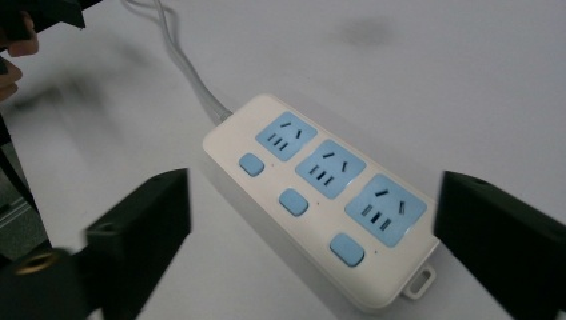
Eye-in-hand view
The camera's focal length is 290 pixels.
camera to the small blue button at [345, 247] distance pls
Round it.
The camera sees the small blue button at [345, 247] at a depth of 16 centimetres.

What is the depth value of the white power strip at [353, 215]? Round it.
The z-distance from the camera to the white power strip at [353, 215] is 17 centimetres.

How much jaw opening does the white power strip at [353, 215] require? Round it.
The white power strip at [353, 215] measures 7 centimetres across.

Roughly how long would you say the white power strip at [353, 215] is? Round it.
Measured end to end, the white power strip at [353, 215] is approximately 17 centimetres.

